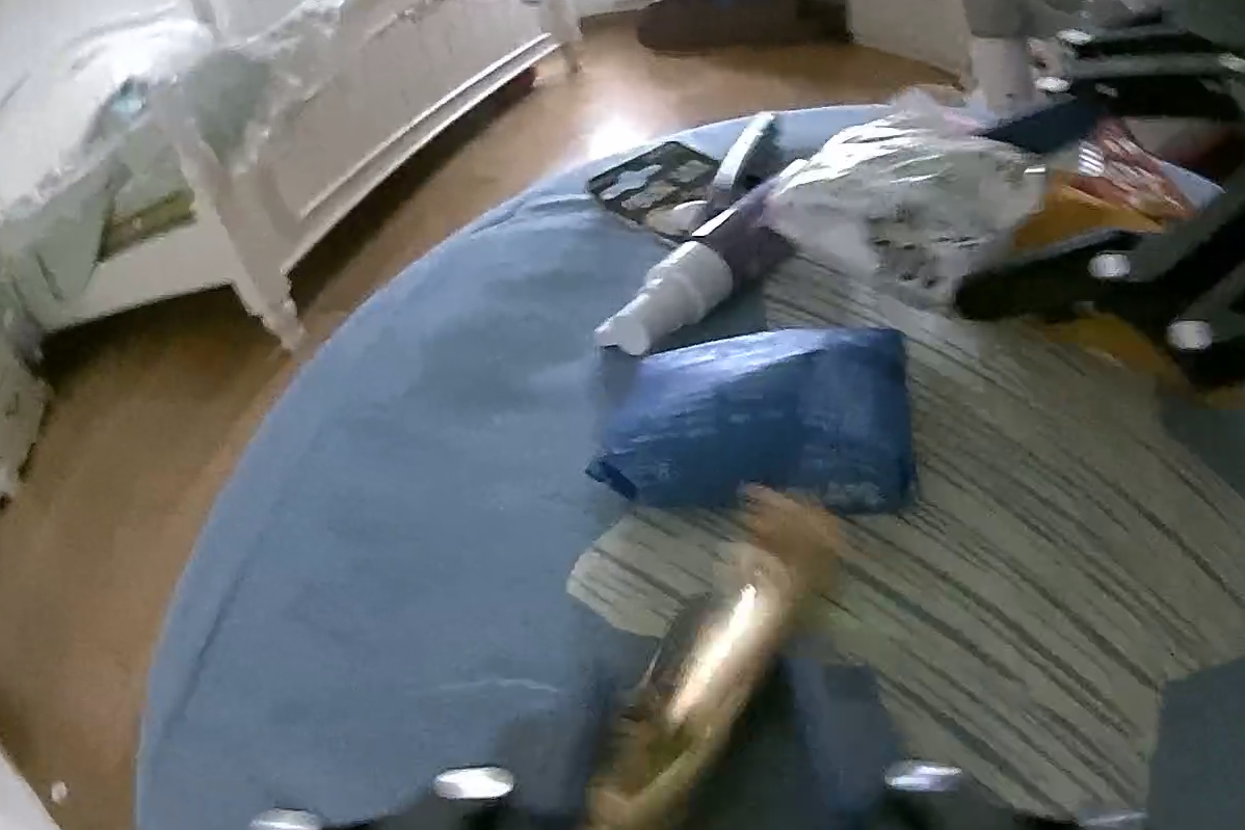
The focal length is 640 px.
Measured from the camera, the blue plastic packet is 0.138 m away.
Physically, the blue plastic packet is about 0.070 m in length.
